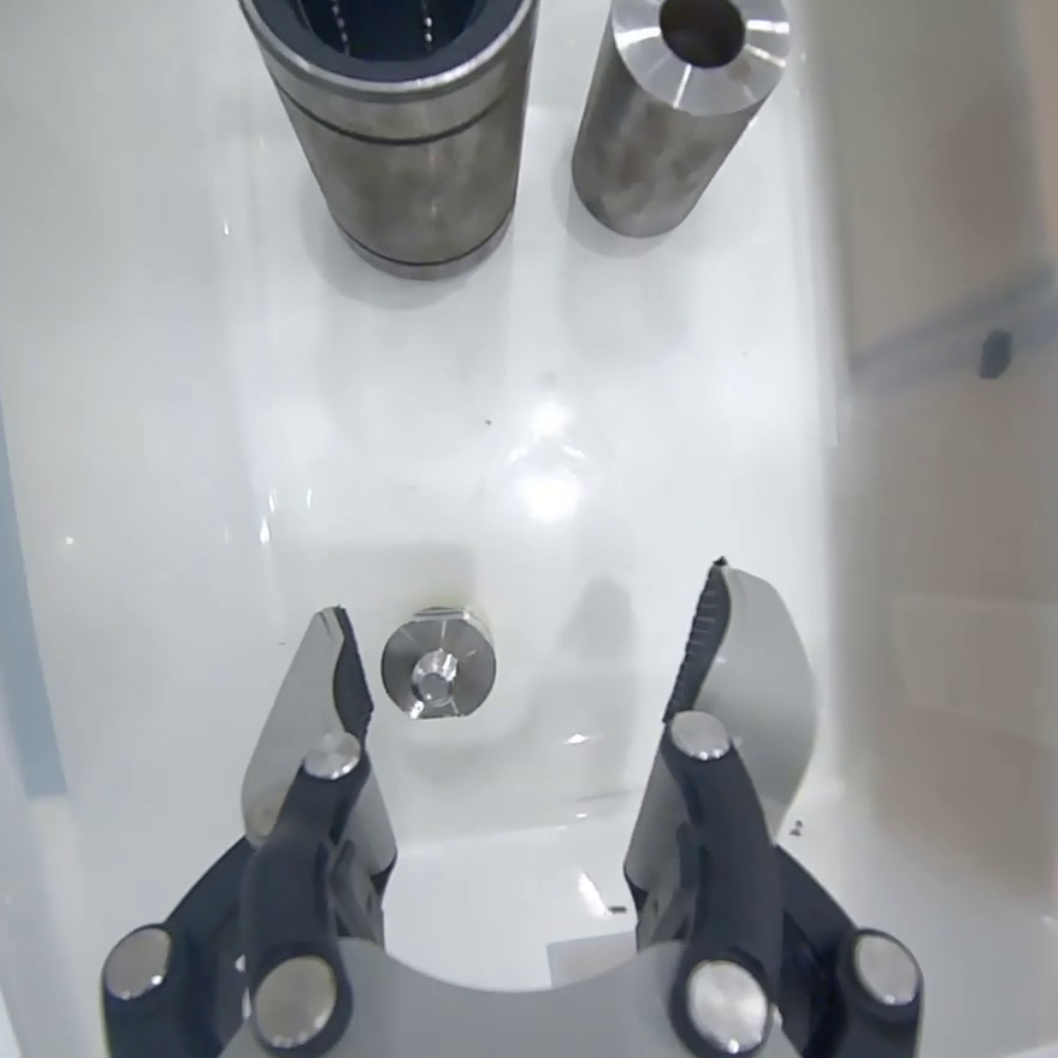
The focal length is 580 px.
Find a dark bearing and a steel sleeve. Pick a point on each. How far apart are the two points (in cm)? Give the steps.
Dark bearing: pixel (399, 125), depth ≈ 9.7 cm
Steel sleeve: pixel (671, 108), depth ≈ 11.0 cm
Offset across the image ≈ 5.4 cm
Depth offset = 11.0 - 9.7 = 1.3 cm
Total distance = sqrt(offset across the image^2 + depth offset^2) = sqrt(5.4^2 + 1.3^2) = 5.6 cm
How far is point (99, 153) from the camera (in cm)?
14.4
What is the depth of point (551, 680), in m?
0.18
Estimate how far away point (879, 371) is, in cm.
15.0
